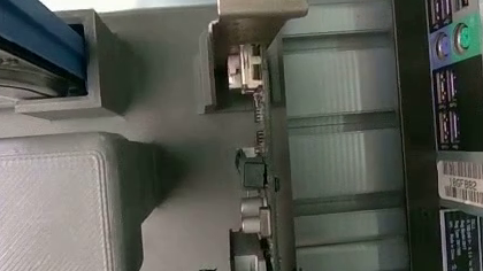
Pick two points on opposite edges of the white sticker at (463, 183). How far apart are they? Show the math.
Real span: about 1.7 cm
Edge pixels: (463, 162), (463, 202)
Span in pixels = 202 - 162 = 40 px
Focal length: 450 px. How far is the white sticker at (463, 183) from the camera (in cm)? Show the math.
Depth = focal length * real span / span in pixels = 450 * 1.7 / 40 = 19.1 cm
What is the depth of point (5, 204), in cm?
7.3
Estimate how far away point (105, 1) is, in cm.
21.8
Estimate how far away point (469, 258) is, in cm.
20.9
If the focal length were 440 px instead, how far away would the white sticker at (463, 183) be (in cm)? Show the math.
Depth = focal length * real span / span in pixels = 440 * 1.7 / 40 = 18.7 cm
